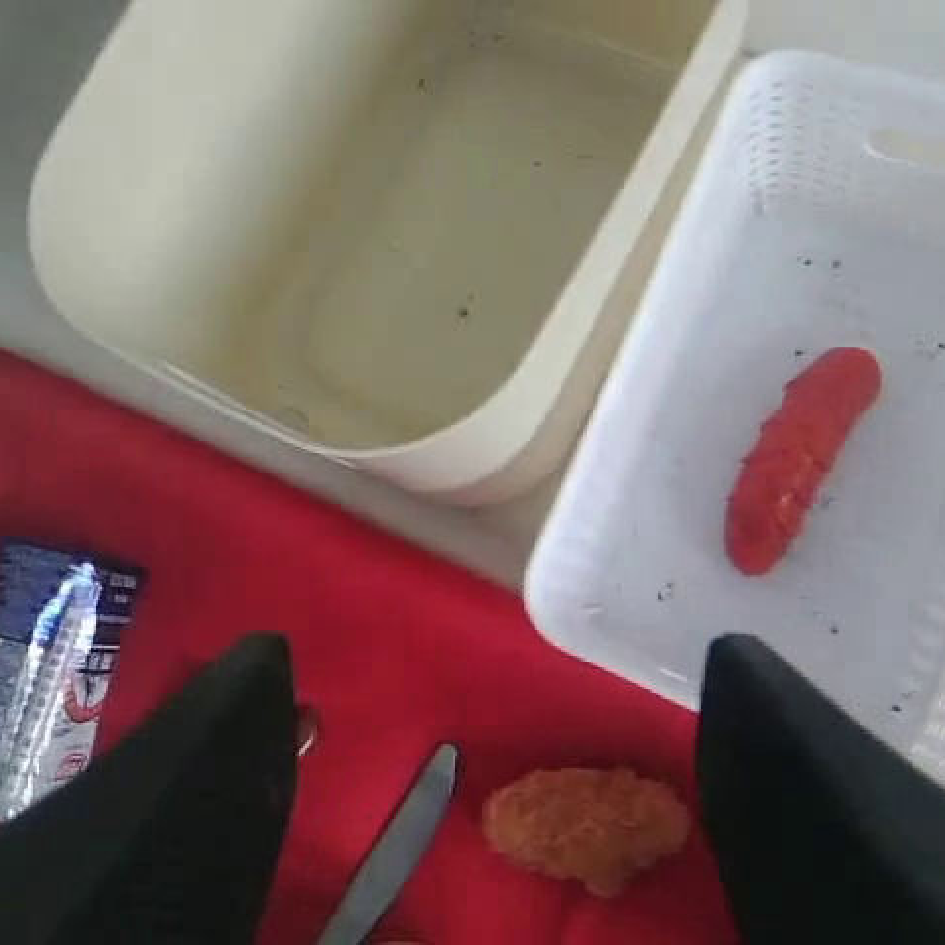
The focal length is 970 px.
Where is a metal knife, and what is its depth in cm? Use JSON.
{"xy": [400, 847], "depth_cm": 37.0}
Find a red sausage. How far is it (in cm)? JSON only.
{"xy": [794, 453], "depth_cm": 35.2}
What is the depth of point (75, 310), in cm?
30.6
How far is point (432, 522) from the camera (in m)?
0.400
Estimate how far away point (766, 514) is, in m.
0.351
